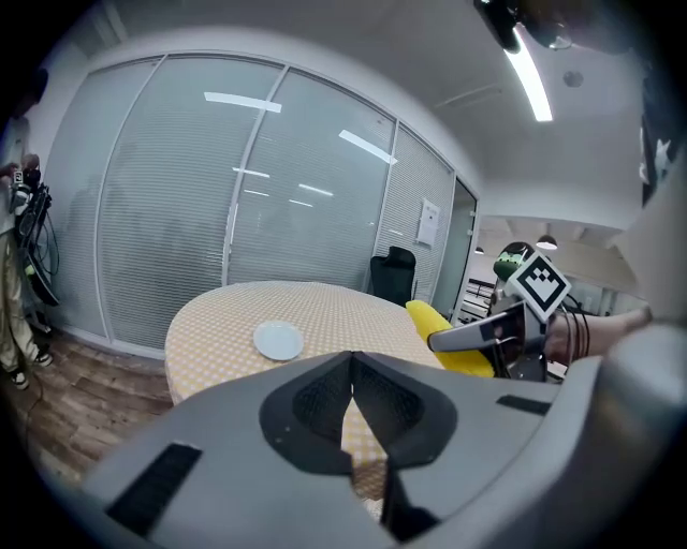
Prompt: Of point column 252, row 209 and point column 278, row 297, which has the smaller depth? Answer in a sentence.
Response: Of point column 278, row 297 and point column 252, row 209, the one nearer the lens is point column 278, row 297.

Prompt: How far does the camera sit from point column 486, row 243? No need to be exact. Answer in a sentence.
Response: Along the camera's viewing axis, point column 486, row 243 is 2.2 m out.

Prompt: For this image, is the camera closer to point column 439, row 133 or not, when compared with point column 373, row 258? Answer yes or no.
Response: No

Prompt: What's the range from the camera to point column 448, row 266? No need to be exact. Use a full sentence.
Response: The camera's distance to point column 448, row 266 comes out to 2.1 m.

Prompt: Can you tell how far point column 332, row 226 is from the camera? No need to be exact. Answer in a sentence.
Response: The distance between the lens and point column 332, row 226 is 1.1 m.

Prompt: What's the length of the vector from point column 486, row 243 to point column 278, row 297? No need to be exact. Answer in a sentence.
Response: The actual distance between point column 486, row 243 and point column 278, row 297 is close to 3.1 m.

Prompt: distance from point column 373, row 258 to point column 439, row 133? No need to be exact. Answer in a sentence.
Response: The actual distance between point column 373, row 258 and point column 439, row 133 is close to 1.8 m.

